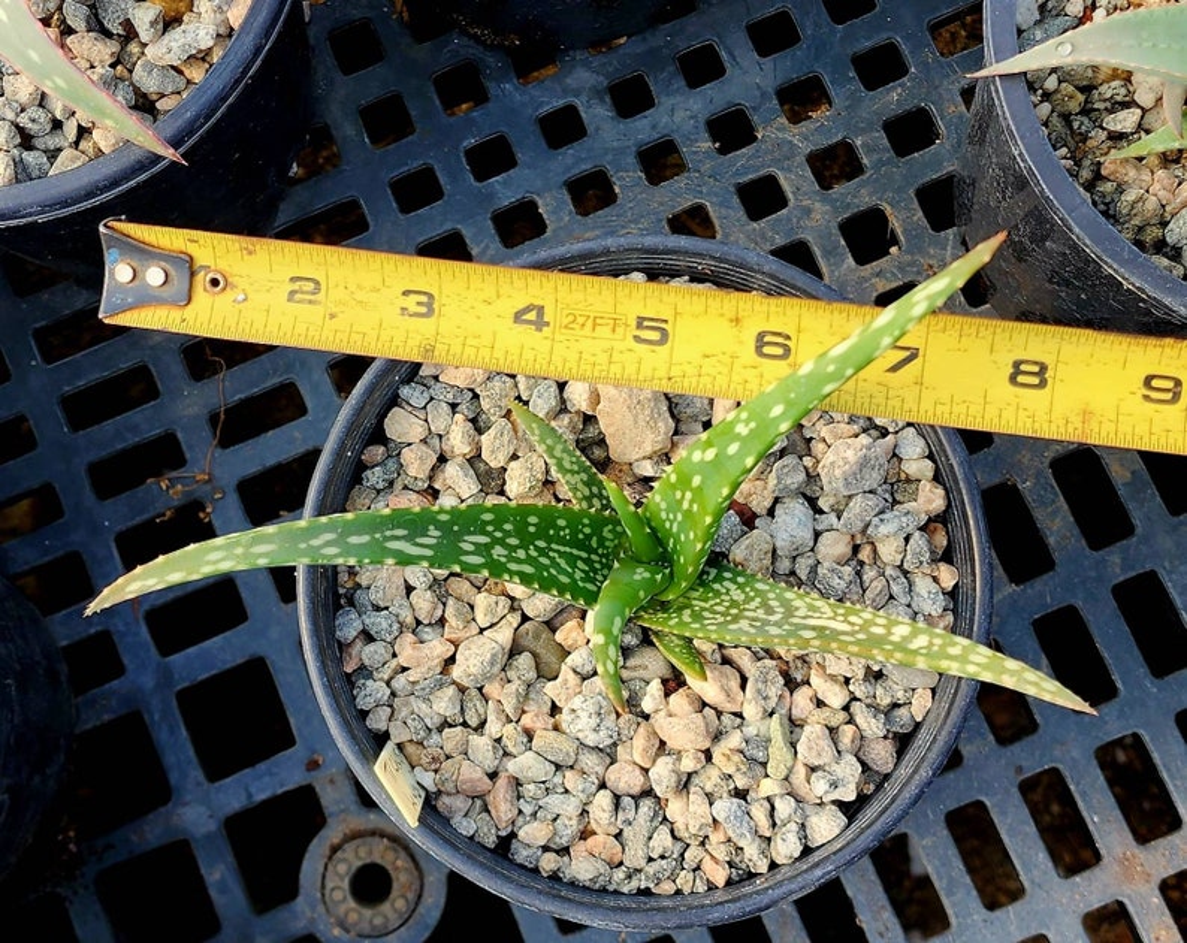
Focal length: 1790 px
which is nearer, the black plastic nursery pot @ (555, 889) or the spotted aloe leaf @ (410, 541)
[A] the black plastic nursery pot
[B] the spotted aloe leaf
B
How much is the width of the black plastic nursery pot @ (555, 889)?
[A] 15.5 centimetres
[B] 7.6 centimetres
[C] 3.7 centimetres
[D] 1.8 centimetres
A
